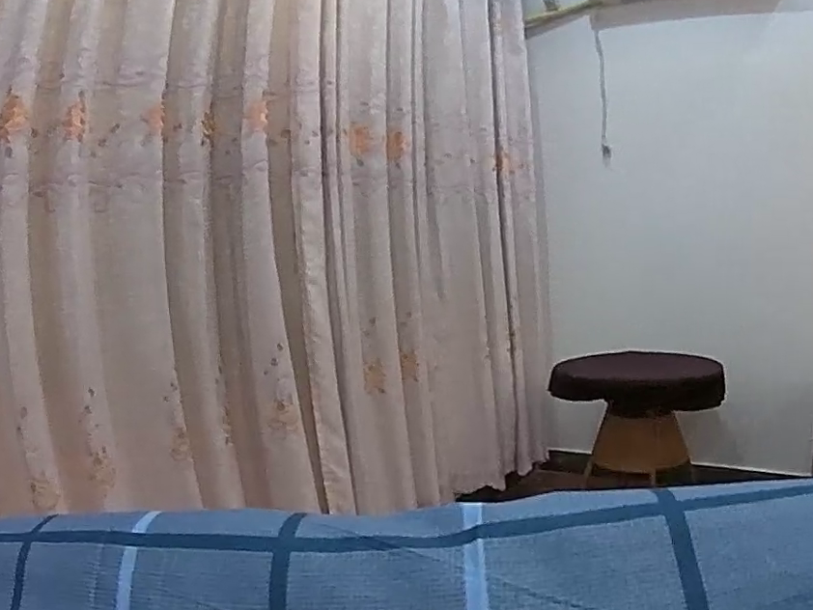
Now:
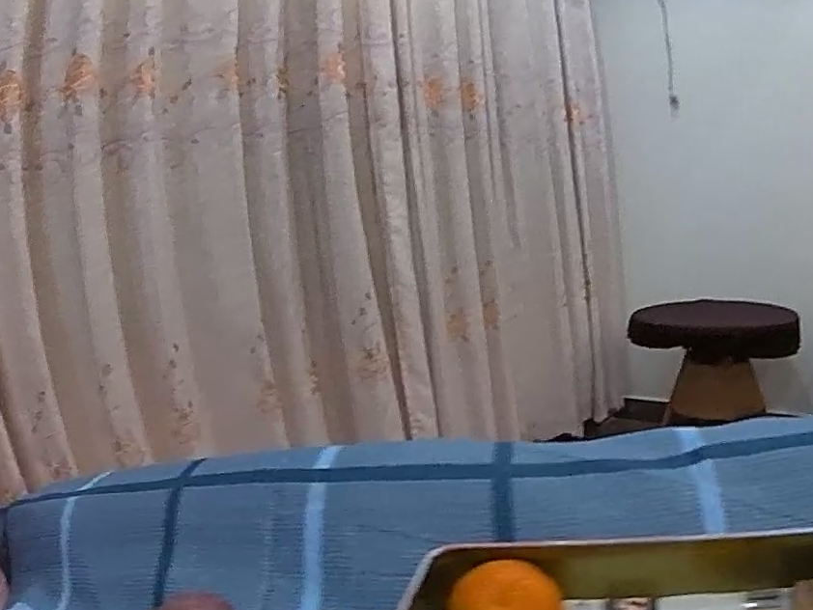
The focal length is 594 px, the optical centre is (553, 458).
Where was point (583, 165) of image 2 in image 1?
[512, 215]
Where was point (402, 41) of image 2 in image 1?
[329, 89]
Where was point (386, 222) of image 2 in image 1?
[303, 272]
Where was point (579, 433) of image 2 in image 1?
[499, 487]
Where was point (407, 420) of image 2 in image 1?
[320, 471]
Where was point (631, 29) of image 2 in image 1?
[568, 78]
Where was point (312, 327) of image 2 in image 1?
[227, 376]
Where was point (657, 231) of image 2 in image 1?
[585, 282]
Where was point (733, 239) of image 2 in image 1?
[661, 290]
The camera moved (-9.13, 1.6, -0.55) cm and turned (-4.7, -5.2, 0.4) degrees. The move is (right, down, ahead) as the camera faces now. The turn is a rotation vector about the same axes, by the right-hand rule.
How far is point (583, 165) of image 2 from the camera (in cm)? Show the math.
Same point in image 1: (512, 215)
Lens distortion: too large to triangulate
Estimated depth ~ 213.0 cm
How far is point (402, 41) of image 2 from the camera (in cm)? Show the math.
Same point in image 1: (329, 89)
Lens distortion: too large to triangulate
Estimated depth ~ 125.6 cm
